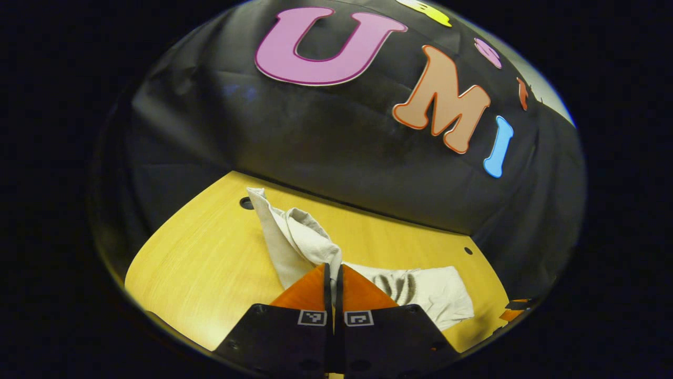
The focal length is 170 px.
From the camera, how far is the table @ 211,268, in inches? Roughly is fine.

8 inches.

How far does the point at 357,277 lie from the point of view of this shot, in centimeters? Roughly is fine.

Close to 11 centimeters.

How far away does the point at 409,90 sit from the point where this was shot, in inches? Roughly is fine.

It's roughly 12 inches from the lens.

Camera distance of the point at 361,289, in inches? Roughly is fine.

About 4 inches from the camera.

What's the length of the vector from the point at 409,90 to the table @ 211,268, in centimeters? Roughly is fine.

Roughly 57 centimeters.

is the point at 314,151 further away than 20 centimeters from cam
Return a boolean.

True

